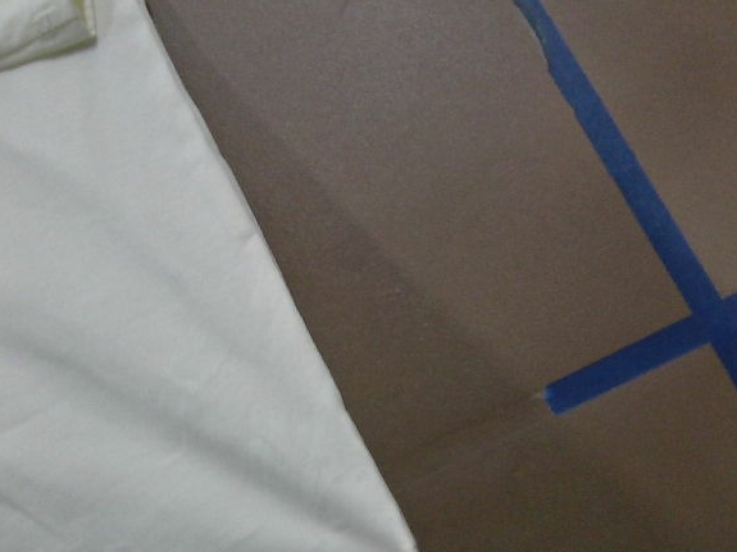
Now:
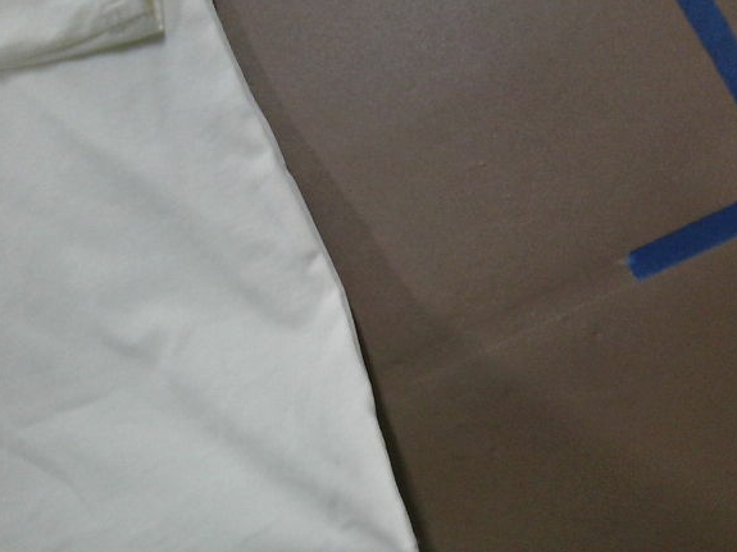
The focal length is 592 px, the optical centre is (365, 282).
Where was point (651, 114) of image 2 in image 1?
[564, 245]
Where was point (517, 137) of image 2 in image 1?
[433, 266]
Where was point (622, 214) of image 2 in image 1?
[538, 346]
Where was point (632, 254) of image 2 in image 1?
[548, 387]
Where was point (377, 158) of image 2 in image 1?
[294, 284]
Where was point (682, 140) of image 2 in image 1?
[594, 272]
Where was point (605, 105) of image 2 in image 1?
[519, 235]
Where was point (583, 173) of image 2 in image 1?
[499, 304]
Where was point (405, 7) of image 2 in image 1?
[322, 132]
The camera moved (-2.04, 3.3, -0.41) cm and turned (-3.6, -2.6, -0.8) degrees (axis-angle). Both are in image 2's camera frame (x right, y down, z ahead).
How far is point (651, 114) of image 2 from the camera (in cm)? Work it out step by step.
Match in image 1: (564, 245)
Lens distortion: small
Without the rotation = (564, 245) rotated by (3.6, 2.6, 0.8) degrees = (596, 210)
Disparity in y = 210 - 114 = 96 px
Pixels from centre = 210 - 282 = -72 px
Depth = (focal length * move down - pixels from centre * move ahead) / disparity = (592 * 3.3 - (-72) * (-0.41)) / 96 = (1953.6 - 29.52) / 96 = 1924.08 / 96 = 20.0 cm
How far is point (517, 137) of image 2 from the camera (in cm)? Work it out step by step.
Match in image 1: (433, 266)
Lens distortion: small
Without the rotation = (433, 266) rotated by (3.6, 2.6, 0.8) degrees = (461, 230)
Disparity in y = 230 - 137 = 93 px
Pixels from centre = 230 - 282 = -52 px
Depth = (focal length * move down - pixels from centre * move ahead) / disparity = (592 * 3.3 - (-52) * (-0.41)) / 93 = (1953.6 - 21.32) / 93 = 1932.28 / 93 = 20.8 cm
